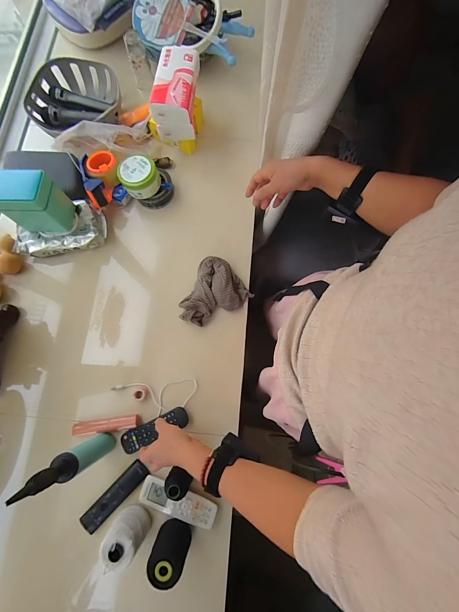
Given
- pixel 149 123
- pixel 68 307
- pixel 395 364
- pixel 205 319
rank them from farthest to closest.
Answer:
pixel 68 307 > pixel 149 123 > pixel 205 319 > pixel 395 364

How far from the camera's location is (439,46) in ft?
3.470

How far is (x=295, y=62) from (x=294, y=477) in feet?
2.004

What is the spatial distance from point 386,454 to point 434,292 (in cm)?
12.5

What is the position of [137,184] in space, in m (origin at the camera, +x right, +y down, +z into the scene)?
(-0.225, -0.295, 0.661)

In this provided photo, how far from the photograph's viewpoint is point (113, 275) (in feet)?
5.336

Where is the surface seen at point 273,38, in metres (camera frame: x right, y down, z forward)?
(0.074, -0.451, 0.456)

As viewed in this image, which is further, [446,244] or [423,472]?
[446,244]

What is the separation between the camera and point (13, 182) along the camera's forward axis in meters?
0.561

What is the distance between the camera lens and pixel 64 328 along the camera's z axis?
3.984 feet

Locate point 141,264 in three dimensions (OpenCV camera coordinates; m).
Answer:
(-0.579, -0.273, 1.773)

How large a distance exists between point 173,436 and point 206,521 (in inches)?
9.07

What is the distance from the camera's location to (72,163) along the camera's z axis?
69.3 cm

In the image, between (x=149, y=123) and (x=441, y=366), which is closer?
(x=441, y=366)

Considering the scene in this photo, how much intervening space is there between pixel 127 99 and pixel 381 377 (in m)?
1.046

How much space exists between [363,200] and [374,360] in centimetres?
31.0

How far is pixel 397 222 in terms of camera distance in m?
0.409

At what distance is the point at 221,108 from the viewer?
807 mm

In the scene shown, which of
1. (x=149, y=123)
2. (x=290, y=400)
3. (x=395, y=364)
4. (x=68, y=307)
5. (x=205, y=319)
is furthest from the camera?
(x=68, y=307)

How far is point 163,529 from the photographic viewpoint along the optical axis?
0.520 meters

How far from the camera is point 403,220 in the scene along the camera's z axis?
403mm

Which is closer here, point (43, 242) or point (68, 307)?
point (43, 242)
